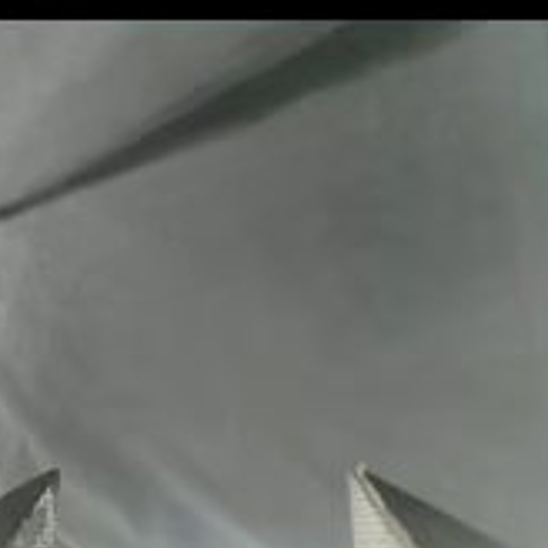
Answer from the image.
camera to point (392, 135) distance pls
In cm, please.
24.4 centimetres

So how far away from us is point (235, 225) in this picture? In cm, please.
28.6 centimetres

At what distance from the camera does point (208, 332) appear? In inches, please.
12.0 inches

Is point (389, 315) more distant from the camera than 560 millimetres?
no

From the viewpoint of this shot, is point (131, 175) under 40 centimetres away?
yes

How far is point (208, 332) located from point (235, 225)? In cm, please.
4.7 centimetres

